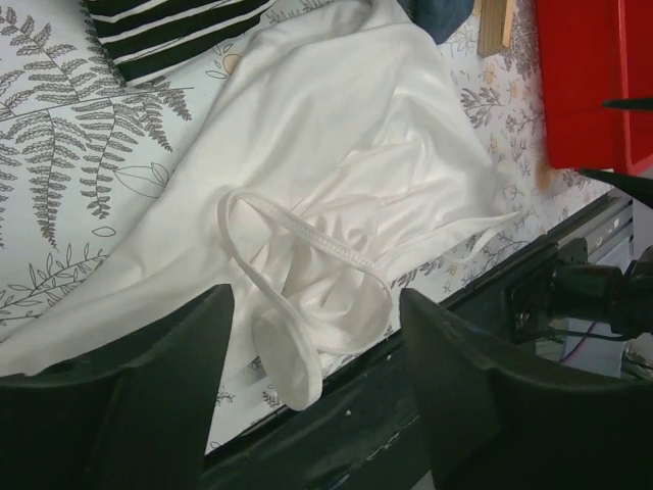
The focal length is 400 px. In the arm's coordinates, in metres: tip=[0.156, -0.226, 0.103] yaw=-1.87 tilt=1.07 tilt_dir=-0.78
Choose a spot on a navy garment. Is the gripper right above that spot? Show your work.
Navy garment: at (441, 17)
Going straight down, the gripper lands at: (234, 285)
Offset right in the image: about 0.152 m
Offset up in the image: about 0.185 m
Image right, in the arm's axes = (cos(yaw), sin(yaw)) = (cos(-1.87), sin(-1.87)) = (-0.295, -0.956)
Image up, in the arm's axes = (-sin(yaw), cos(yaw)) = (0.956, -0.295)
Move = offset right * image right + offset up * image up = 0.152 * (-0.295, -0.956) + 0.185 * (0.956, -0.295) = (0.132, -0.200) m
Goal = tip + move = (0.156, -0.226) + (0.132, -0.200) = (0.288, -0.426) m
Distance to move = sqrt(0.132^2 + (-0.200)^2) = 0.240 m
Lined up (within 0.02 m)? 0.240 >= 0.02, so no
